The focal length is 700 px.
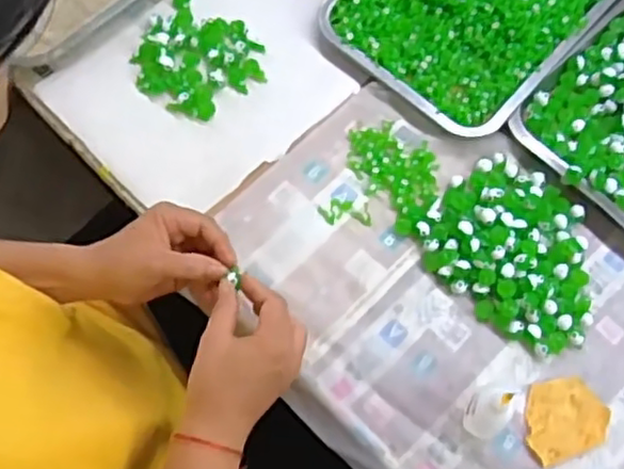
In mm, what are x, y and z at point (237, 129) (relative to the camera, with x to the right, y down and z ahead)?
(-66, -95, 672)

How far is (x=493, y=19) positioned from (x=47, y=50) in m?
0.405

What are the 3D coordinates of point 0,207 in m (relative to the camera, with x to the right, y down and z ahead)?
(-0.507, -0.041, 1.267)

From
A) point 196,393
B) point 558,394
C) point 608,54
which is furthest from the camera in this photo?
point 608,54

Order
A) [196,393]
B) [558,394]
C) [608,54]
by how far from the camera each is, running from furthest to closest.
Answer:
[608,54], [558,394], [196,393]

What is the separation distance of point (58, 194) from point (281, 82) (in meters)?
0.673

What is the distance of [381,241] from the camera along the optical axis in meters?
0.621

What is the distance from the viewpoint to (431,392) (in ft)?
1.882

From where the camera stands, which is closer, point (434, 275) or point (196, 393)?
point (196, 393)

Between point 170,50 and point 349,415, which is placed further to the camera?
point 170,50

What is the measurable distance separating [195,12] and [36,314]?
32.5 centimetres

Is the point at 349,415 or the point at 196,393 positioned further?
the point at 349,415

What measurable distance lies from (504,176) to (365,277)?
157 mm

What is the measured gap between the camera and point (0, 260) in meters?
0.571

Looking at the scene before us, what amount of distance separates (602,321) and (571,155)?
0.151 meters

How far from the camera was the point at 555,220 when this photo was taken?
602 mm

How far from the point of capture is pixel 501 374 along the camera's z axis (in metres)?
0.571

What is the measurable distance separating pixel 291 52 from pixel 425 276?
26.0cm

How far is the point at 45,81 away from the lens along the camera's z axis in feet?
2.295

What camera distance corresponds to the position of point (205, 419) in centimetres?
49.2

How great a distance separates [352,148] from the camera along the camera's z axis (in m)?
0.655

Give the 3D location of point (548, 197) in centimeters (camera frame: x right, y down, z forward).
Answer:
(21.1, -3.3, 60.9)

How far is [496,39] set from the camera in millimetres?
656
